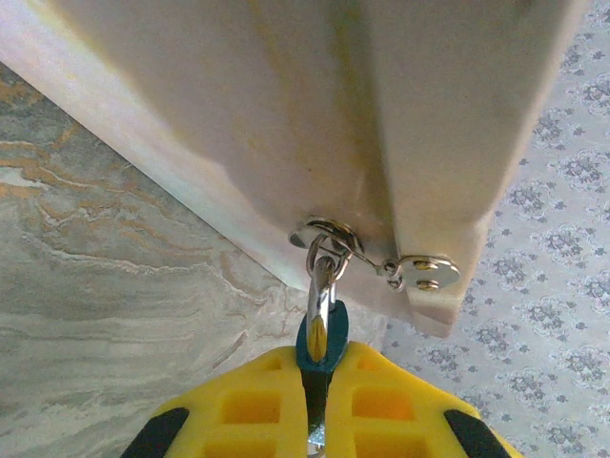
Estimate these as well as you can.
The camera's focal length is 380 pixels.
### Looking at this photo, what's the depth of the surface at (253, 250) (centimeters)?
14.8 cm

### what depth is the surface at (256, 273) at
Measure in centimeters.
17.2 cm

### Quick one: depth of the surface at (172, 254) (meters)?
0.118 m

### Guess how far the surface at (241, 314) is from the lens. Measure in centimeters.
16.8 cm

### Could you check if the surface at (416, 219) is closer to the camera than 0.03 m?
Nope

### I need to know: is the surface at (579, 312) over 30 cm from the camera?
Yep

